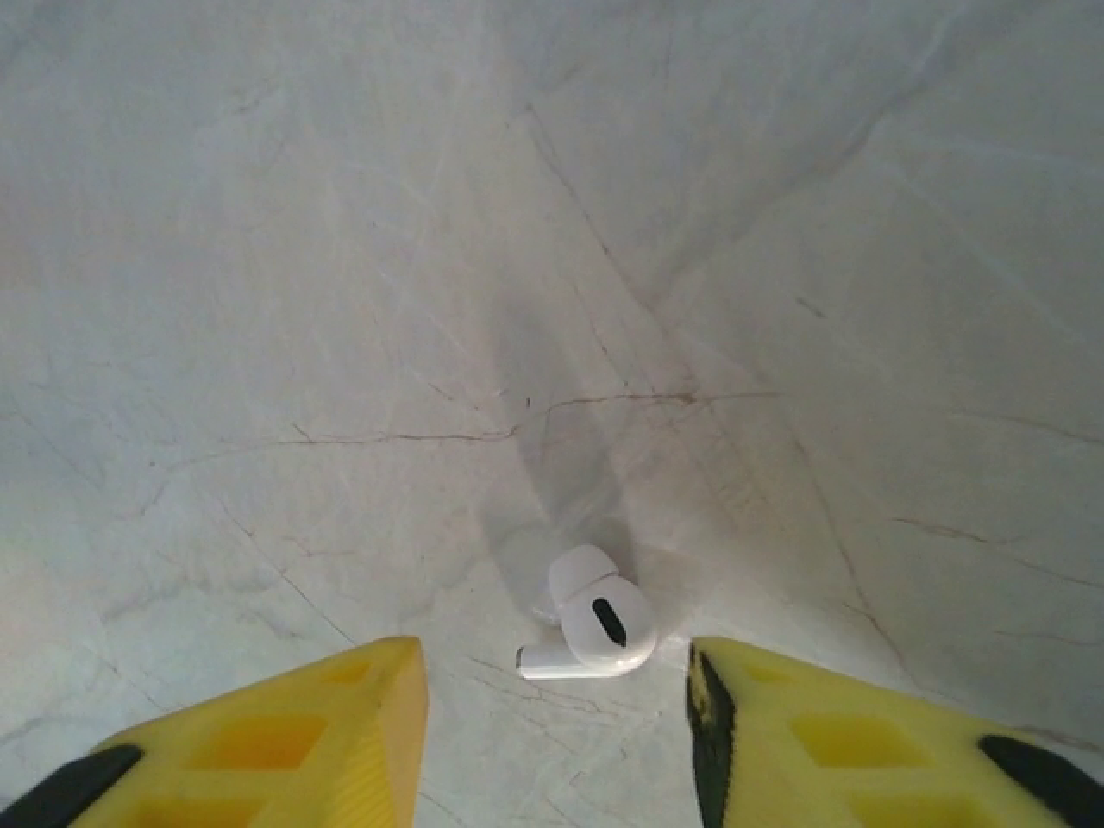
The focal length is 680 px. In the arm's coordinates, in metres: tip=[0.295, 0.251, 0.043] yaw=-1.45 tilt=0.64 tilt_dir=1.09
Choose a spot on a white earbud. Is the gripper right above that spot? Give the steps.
White earbud: at (608, 621)
Going straight down, the gripper lands at: (630, 611)
Error right in the picture ~ -0.003 m
Error up in the picture ~ -0.002 m
Picture right, in the arm's axes = (cos(yaw), sin(yaw)) = (cos(-1.45), sin(-1.45)) = (0.121, -0.993)
Picture up, in the arm's axes = (-sin(yaw), cos(yaw)) = (0.993, 0.121)
Move = error right * picture right + error up * picture up = -0.003 * (0.121, -0.993) + (-0.002) * (0.993, 0.121) = (-0.002, 0.003) m
Goal = tip + move = (0.295, 0.251) + (-0.002, 0.003) = (0.293, 0.254) m
Distance to move = sqrt((-0.002)**2 + 0.003**2) = 0.004 m
Lined up (within 0.02 m)? 0.004 < 0.02, so yes
